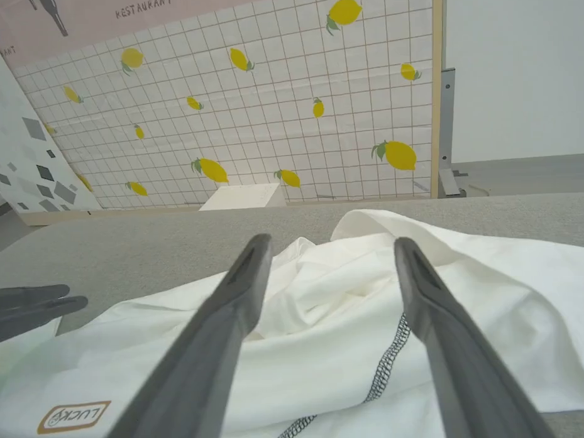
1. i need the depth for the surface at [561, 31]
In mm, please.
Close to 684 millimetres.
2. From the surface at [114, 147], how far is the surface at [561, 31], in mm?
1367 millimetres
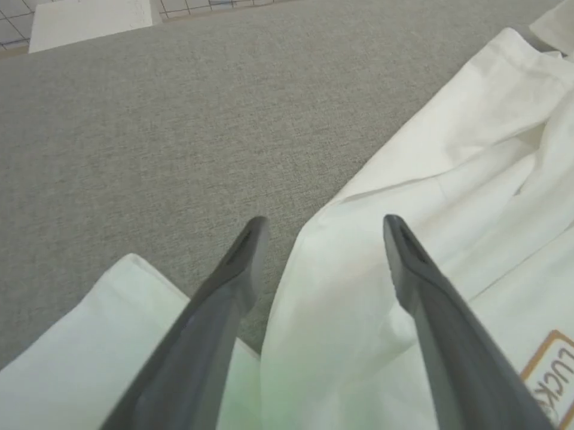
3. i need the depth for the label at [561, 372]
In mm, please.
Close to 123 millimetres.
4. From the label at [561, 372], how far is the garment at [471, 197], in mm?
92 millimetres
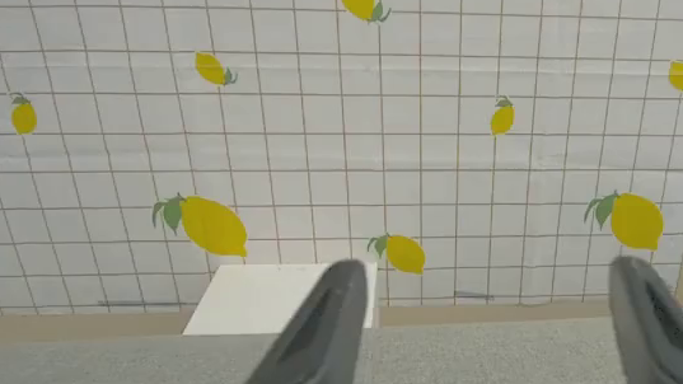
5. i need the depth for the surface at [564, 200]
In mm, please.
Close to 852 millimetres.
6. From the surface at [137, 218], how far is the lemon-print tiled panel at [197, 55], in mm?
245 millimetres
